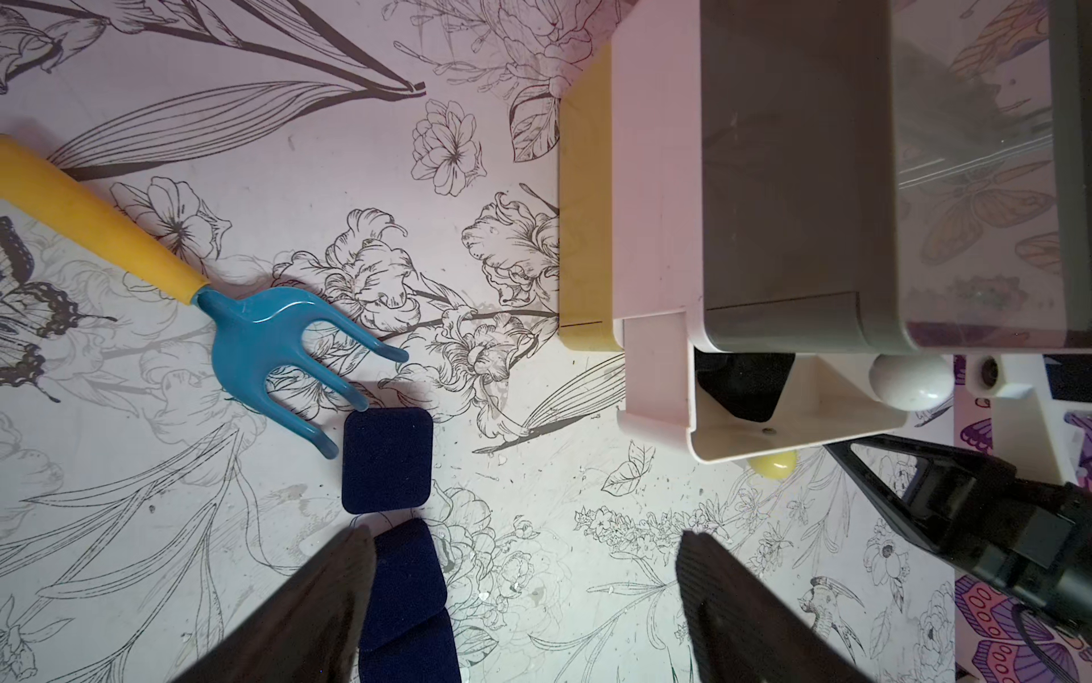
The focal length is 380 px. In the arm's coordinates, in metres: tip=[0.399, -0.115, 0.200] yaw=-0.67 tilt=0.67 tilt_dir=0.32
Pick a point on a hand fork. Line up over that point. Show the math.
Hand fork: at (263, 323)
Where the gripper would land: (425, 436)
Error right in the image ≈ -0.093 m
Error up in the image ≈ 0.067 m
Image right, in the arm's axes = (cos(yaw), sin(yaw)) = (cos(-0.67), sin(-0.67)) = (0.784, -0.621)
Image up, in the arm's axes = (-sin(yaw), cos(yaw)) = (0.621, 0.784)
Move = error right * image right + error up * image up = -0.093 * (0.784, -0.621) + 0.067 * (0.621, 0.784) = (-0.031, 0.110) m
Goal = tip + move = (0.399, -0.115) + (-0.031, 0.110) = (0.368, -0.005) m
Length of the move = sqrt((-0.031)^2 + 0.110^2) = 0.114 m
Already lined up (within 0.02 m)? 0.114 >= 0.02, so no
